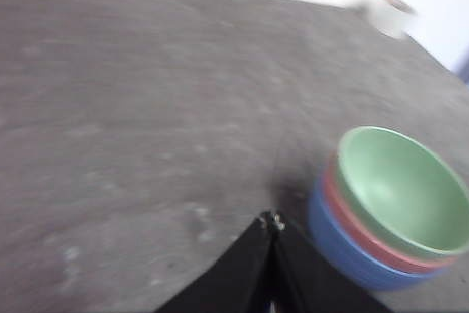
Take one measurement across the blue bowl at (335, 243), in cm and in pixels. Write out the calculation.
Actual size ≈ 11.0 cm
Edges: (309, 212), (410, 284)
Size in the image = sqrt((410 - 309)^2 + (284 - 212)^2) = 124 px
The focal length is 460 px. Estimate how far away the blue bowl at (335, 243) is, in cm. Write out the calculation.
Distance = focal length * actual size / size in the image = 460 * 11.0 / 124 = 40.8 cm
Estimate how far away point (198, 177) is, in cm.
48.7
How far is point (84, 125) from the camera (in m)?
0.473
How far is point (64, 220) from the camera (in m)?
0.381
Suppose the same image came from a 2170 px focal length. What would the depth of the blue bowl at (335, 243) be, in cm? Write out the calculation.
Distance = focal length * actual size / size in the image = 2170 * 11.0 / 124 = 192.5 cm
